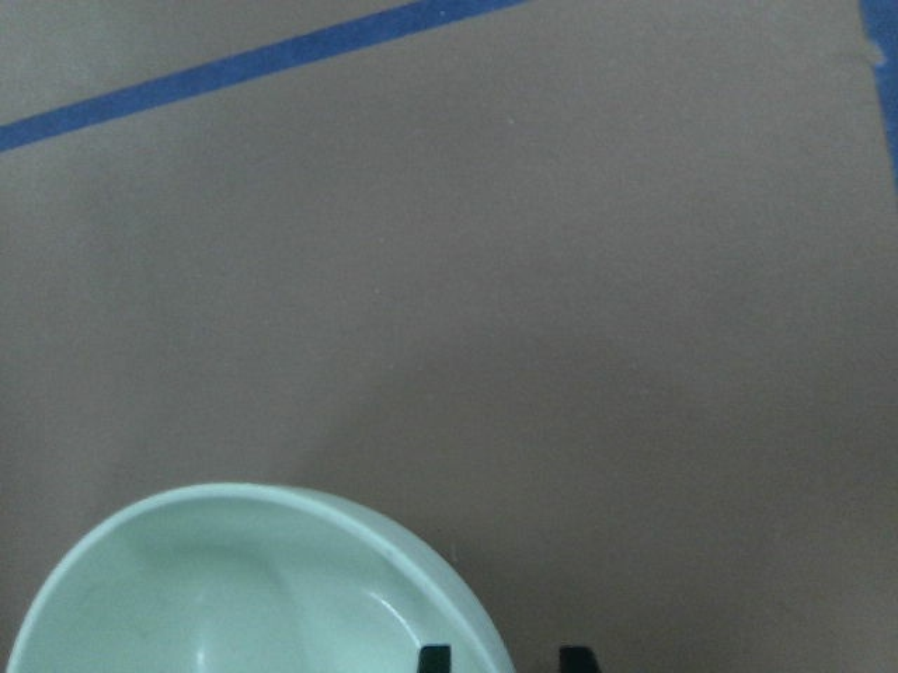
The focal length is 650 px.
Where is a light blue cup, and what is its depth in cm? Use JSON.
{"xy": [222, 578], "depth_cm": 18.9}
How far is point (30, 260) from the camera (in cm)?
23.8
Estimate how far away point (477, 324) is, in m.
0.19
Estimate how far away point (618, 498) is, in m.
0.18
